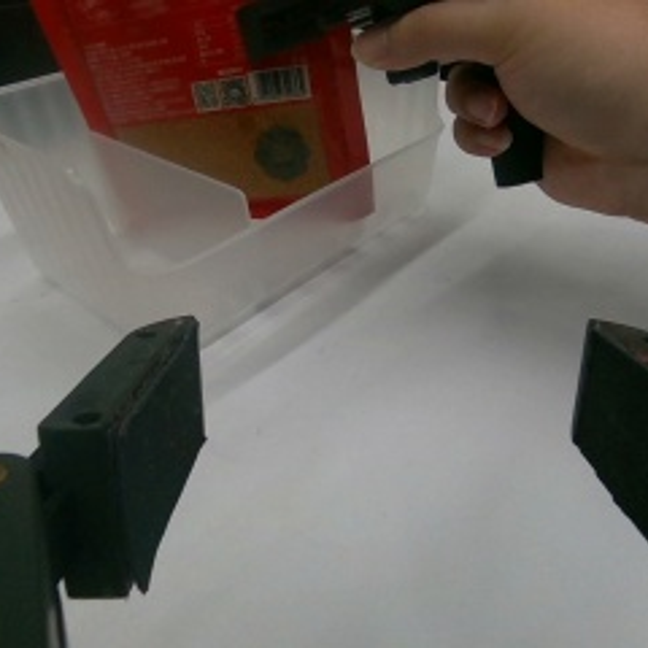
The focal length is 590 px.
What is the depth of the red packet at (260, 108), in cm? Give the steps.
Actual size ≈ 14.9 cm
Opposite edges: (82, 108), (360, 108)
Size in pixels = 360 - 82 = 278 px
Depth = focal length * actual size / size in pixels = 590 * 14.9 / 278 = 31.6 cm
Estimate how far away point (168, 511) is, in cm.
8.6
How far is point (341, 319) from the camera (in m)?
0.289
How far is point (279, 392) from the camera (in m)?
0.249
